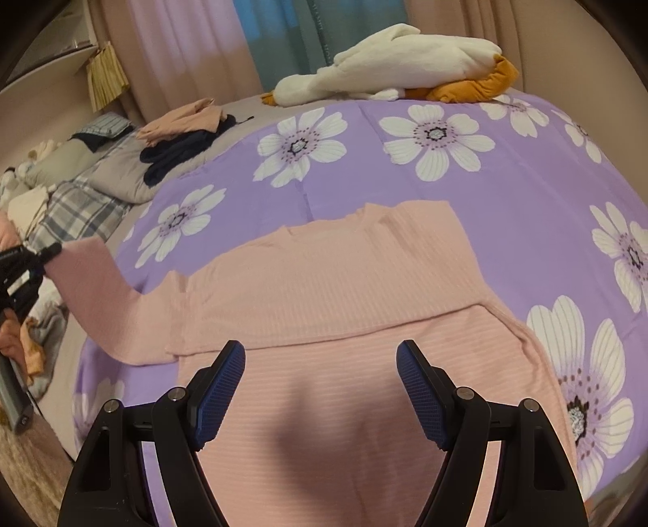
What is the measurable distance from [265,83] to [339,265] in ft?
4.261

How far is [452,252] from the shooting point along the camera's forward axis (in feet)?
0.787

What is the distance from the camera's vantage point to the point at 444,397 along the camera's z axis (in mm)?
70

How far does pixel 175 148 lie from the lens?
571 mm

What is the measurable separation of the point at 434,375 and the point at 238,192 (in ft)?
1.667

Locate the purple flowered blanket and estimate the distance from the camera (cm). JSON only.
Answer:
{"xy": [506, 194], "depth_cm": 28.6}

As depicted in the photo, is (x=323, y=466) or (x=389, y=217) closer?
(x=323, y=466)

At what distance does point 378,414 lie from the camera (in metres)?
0.172

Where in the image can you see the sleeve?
(101, 291)

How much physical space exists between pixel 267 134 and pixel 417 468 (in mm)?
670

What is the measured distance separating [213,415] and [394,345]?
0.170m

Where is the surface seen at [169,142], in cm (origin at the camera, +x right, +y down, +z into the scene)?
(-46.7, -41.3, 56.8)

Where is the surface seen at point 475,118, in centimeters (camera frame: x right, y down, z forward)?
(34.1, -35.8, 39.7)

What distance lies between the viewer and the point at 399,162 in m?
0.391

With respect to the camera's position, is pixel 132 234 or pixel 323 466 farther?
pixel 132 234

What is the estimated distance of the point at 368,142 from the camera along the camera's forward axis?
0.437 m

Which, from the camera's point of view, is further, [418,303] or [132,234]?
[132,234]

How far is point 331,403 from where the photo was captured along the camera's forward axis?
18.7 cm

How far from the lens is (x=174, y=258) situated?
39.7cm
